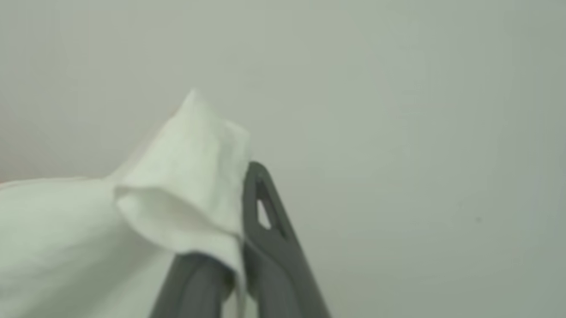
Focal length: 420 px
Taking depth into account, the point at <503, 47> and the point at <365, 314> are 24 cm apart.
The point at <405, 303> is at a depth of 38 cm.
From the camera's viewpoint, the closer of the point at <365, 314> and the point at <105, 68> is the point at <105, 68>.
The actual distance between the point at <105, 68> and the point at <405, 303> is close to 32 cm.
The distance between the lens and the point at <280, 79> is 32 cm.
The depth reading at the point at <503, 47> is 31 cm.
